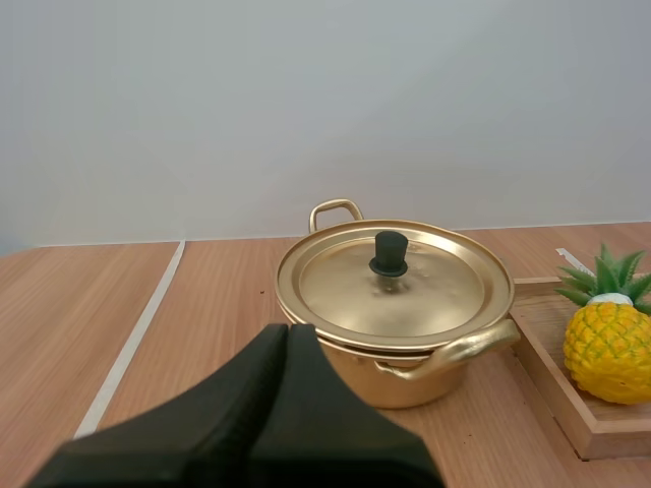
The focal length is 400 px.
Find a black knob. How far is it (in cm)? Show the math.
Position in the image: (388, 263)
Edges: (388, 275), (389, 231)
Size in the image = sqrt((389 - 388)**2 + (275 - 231)**2) = 44 px
Actual size ~ 3.2 cm
Distance from the camera = focal length * actual size / size in the image = 400 * 3.2 / 44 = 29.1 cm
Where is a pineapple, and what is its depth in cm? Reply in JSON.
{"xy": [606, 348], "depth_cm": 24.4}
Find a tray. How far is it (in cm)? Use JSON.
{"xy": [602, 429], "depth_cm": 23.2}
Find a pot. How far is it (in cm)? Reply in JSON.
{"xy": [405, 300], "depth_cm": 26.1}
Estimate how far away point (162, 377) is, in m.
0.30
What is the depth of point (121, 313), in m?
0.38
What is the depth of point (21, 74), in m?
0.40
